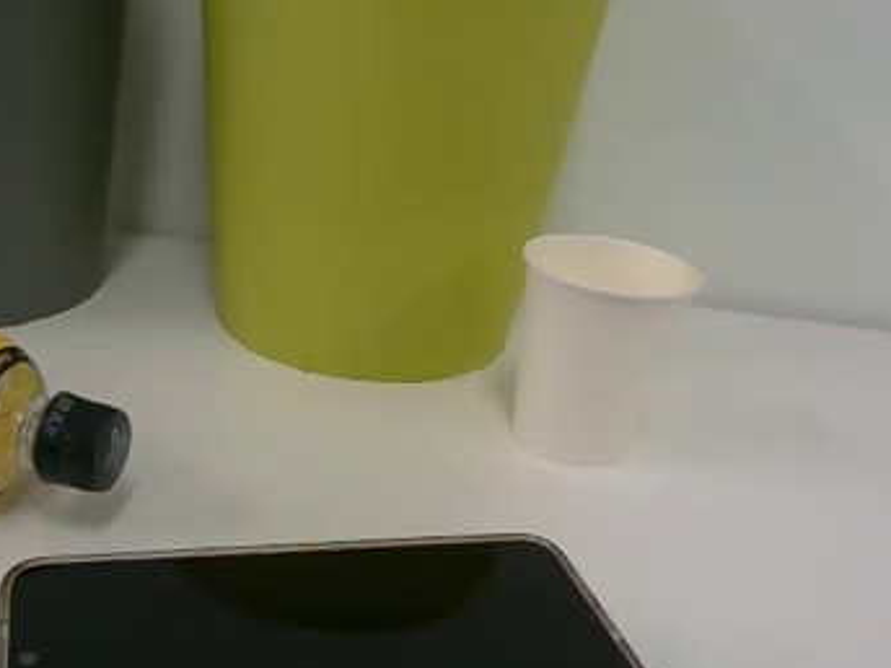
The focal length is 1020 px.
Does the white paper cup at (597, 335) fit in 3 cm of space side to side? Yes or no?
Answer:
No.
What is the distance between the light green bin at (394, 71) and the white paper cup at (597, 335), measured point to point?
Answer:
Approx. 13.2 cm.
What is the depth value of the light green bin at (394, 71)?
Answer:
Approx. 40.4 cm.
